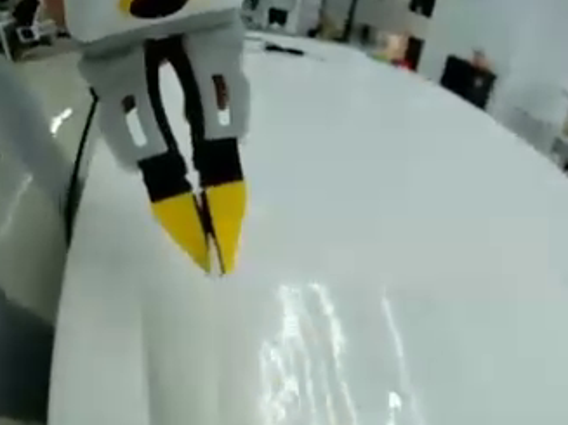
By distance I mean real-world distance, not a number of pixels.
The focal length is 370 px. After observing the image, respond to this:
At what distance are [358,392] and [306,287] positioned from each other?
91mm

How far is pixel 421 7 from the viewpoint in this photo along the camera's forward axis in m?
2.712

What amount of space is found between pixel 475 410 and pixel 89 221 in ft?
1.098

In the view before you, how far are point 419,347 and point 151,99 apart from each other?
0.775ft

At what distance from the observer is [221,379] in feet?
0.627

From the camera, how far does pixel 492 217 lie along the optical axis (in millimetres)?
459

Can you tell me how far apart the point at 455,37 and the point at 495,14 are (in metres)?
0.390

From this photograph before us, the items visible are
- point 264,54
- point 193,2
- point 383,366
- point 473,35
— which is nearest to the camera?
point 193,2

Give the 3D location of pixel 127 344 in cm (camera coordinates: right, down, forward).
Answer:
(-9.3, 7.7, 19.4)

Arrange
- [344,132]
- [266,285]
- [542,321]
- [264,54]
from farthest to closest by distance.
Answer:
[264,54] → [344,132] → [542,321] → [266,285]

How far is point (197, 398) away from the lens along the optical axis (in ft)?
0.582

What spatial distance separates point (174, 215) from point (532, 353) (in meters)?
0.319

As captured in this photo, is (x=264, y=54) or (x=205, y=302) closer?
(x=205, y=302)

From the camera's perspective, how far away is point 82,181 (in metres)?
0.333

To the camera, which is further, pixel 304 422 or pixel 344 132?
pixel 344 132

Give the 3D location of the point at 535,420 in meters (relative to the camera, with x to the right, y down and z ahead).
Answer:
(0.204, 0.148, 0.201)

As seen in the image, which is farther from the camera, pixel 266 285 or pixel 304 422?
pixel 266 285

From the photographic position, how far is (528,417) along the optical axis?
8.01 inches

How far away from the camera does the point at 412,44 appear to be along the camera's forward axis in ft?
8.831

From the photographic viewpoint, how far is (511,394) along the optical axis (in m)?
0.219

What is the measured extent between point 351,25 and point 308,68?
406.9 centimetres

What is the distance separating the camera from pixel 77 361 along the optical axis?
0.175 m

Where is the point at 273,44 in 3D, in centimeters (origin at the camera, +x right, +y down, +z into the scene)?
(-2.3, -61.2, 123.0)
